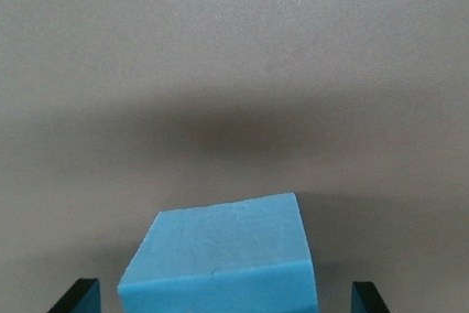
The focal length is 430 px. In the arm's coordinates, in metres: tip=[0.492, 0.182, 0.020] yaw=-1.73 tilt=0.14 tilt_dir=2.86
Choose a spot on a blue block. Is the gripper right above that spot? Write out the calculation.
Blue block: pixel (220, 301)
Going straight down, the gripper lands at: (227, 289)
Gap right in the image ≈ 0.002 m
Gap up in the image ≈ 0.022 m (measured parallel to the ground, though from here the point appears below the landing spot)
Image right, in the arm's axes = (cos(yaw), sin(yaw)) = (cos(-1.73), sin(-1.73)) = (-0.159, -0.987)
Image up, in the arm's axes = (-sin(yaw), cos(yaw)) = (0.987, -0.159)
Move = gap right × image right + gap up × image up = 0.002 × (-0.159, -0.987) + 0.022 × (0.987, -0.159) = (0.021, -0.005) m
Target = tip + move = (0.492, 0.182) + (0.021, -0.005) = (0.513, 0.177) m
Distance to move = √(0.021² + (-0.005)²) = 0.022 m
Lined up (within 0.02 m)? 0.022 ≥ 0.02, so no
